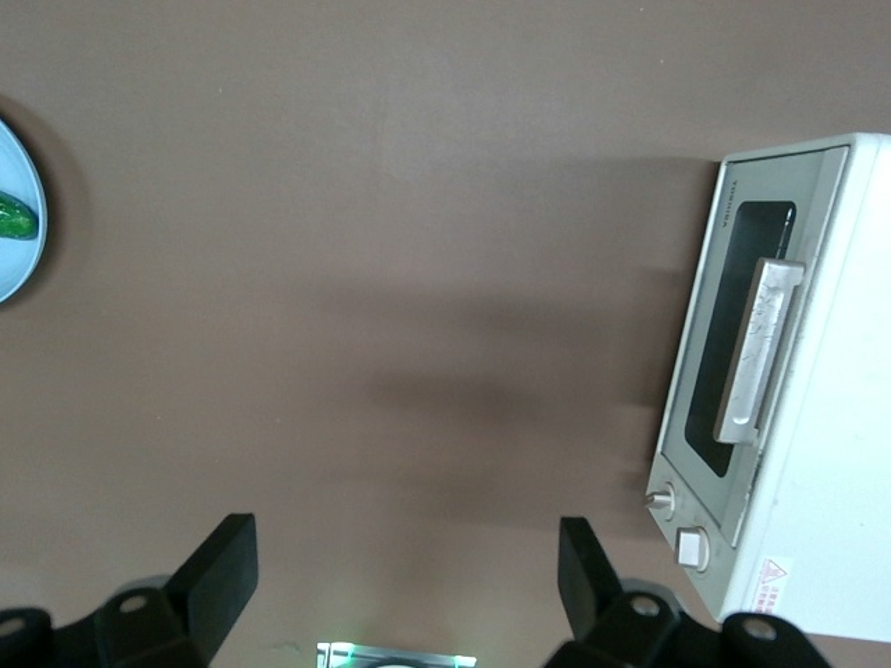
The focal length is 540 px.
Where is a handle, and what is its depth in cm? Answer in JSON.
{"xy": [774, 281], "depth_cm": 35.9}
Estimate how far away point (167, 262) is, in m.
0.552
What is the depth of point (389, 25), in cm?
49.6
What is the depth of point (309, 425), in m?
0.595
